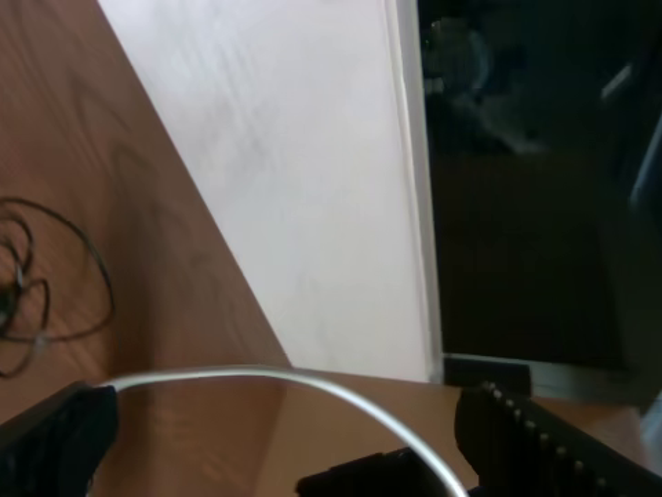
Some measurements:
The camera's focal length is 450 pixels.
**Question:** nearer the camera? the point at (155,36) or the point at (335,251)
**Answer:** point at (155,36)

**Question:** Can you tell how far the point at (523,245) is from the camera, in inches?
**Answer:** 42.1

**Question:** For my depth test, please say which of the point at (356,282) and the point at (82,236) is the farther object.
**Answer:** point at (356,282)

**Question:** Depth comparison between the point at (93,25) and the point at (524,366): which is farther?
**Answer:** point at (524,366)

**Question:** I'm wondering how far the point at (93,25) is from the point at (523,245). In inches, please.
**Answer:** 37.4

